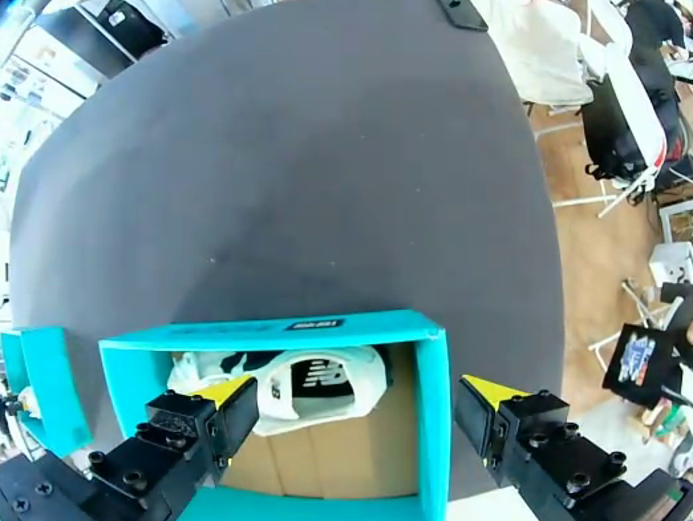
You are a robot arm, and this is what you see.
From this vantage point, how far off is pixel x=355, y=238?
348 millimetres.
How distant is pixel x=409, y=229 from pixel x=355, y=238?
69 millimetres.
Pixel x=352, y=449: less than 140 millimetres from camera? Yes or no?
No.
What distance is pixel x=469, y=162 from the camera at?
344 millimetres.
